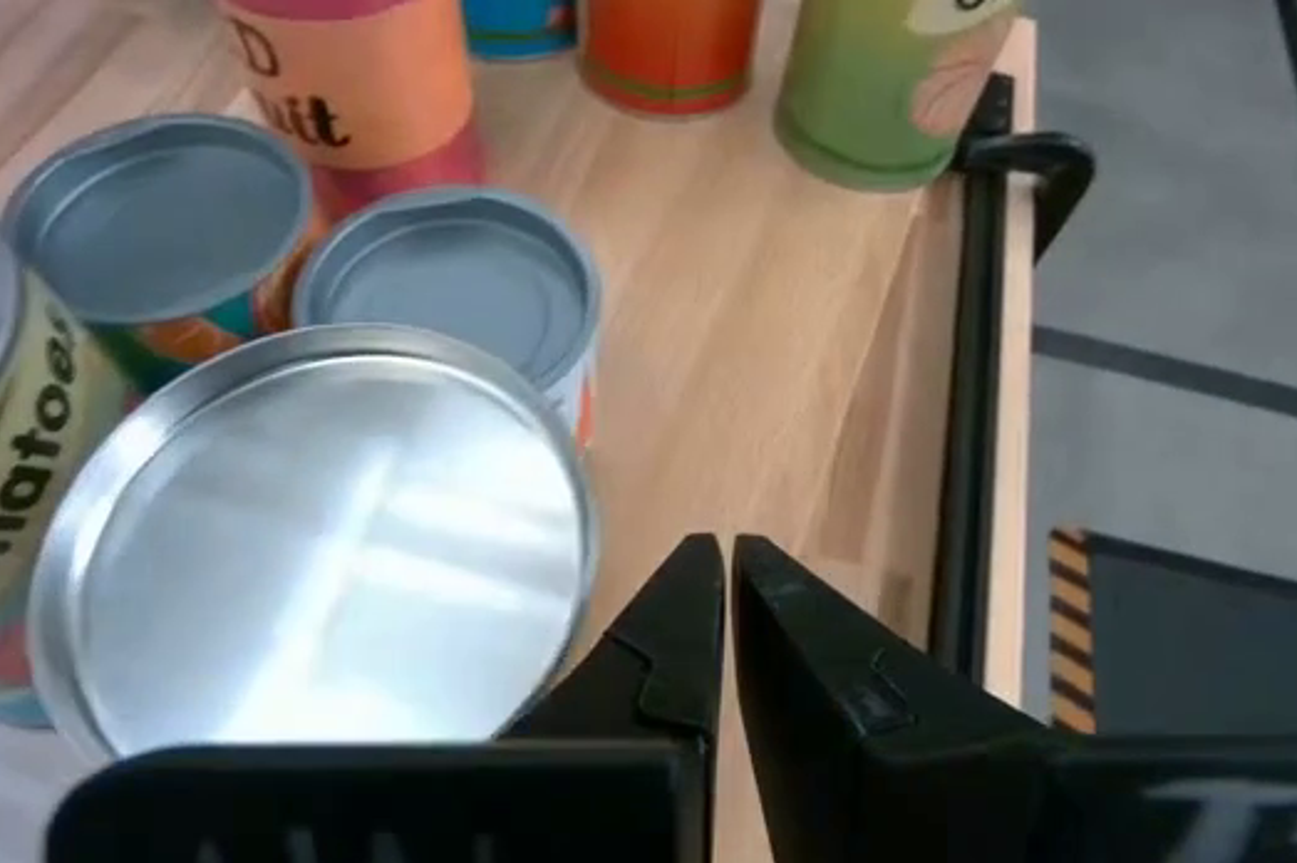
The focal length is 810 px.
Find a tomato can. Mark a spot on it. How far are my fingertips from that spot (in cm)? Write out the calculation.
Where the fingertips would meet: pixel (741, 585), depth ≈ 10.9 cm
Tomato can: pixel (452, 261), depth ≈ 18.6 cm
Ahead = object depth - fingertip depth = 18.6 - 10.9 = 7.7 cm
Right of the fingertips ≈ -5.9 cm
Down from the fingertips ≈ -6.1 cm
Straight-line distance = √(ahead² + right² + down²) = √(7.7² + (-5.9)² + (-6.1)²) = 11.5 cm
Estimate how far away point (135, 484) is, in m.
0.119
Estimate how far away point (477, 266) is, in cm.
18.6
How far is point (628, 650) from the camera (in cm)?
7.3
